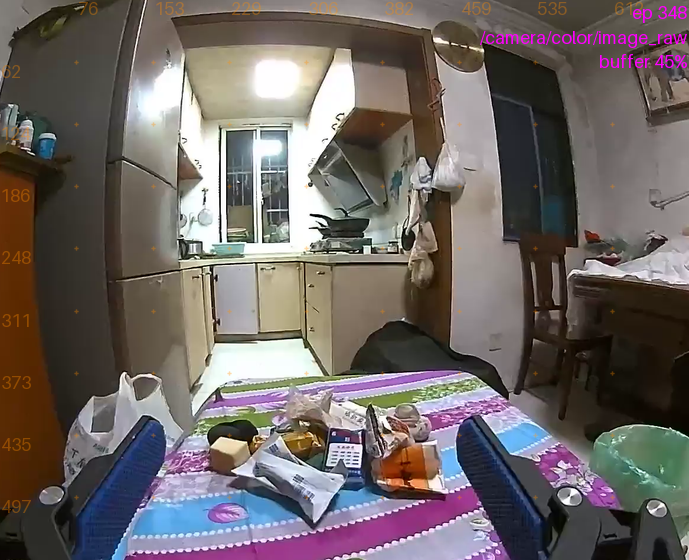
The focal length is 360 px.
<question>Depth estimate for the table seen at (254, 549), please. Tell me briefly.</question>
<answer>Along the camera's viewing axis, the table seen at (254, 549) is 0.28 m out.</answer>
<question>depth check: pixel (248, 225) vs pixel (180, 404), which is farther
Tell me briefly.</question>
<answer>Checking pixel (248, 225) against pixel (180, 404), the farther from the camera turns out to be pixel (248, 225).</answer>
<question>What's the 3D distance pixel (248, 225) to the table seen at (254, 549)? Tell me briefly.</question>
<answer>Measured point to point, pixel (248, 225) and the table seen at (254, 549) are 3.77 m apart.</answer>
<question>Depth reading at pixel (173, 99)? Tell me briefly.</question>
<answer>Pixel (173, 99) appears at a camera distance of 1.24 m.</answer>
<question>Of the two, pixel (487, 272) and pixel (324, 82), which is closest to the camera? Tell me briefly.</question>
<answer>Of the two, pixel (487, 272) and pixel (324, 82), the one nearest the camera is pixel (487, 272).</answer>
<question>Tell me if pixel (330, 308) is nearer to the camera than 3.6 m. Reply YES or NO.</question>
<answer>YES</answer>
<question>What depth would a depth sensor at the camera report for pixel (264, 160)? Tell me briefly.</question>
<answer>Pixel (264, 160) lies at roughly 3.82 m from the camera.</answer>
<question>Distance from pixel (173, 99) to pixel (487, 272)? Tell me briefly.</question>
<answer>The direct distance between pixel (487, 272) and pixel (173, 99) works out to 1.75 m.</answer>
